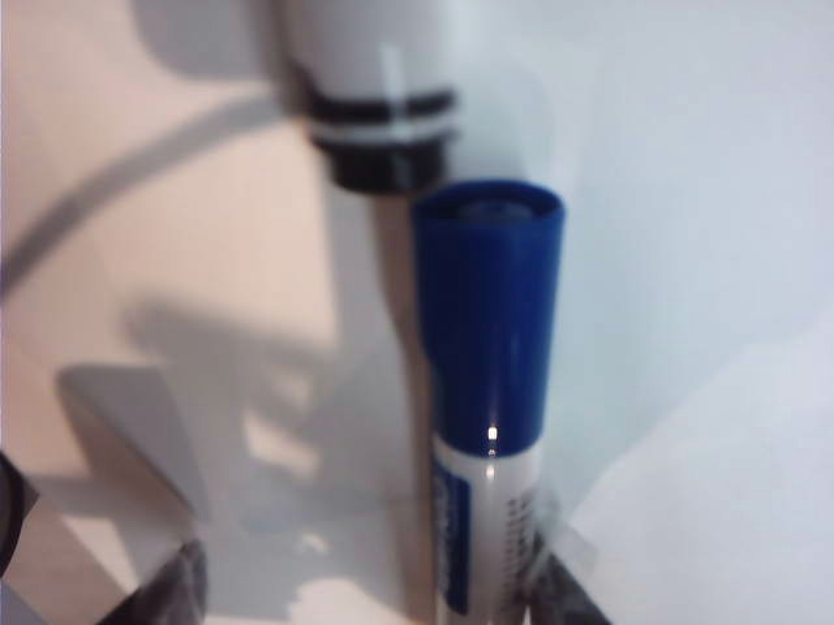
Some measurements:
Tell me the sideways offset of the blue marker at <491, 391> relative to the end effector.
Right 1.7 cm
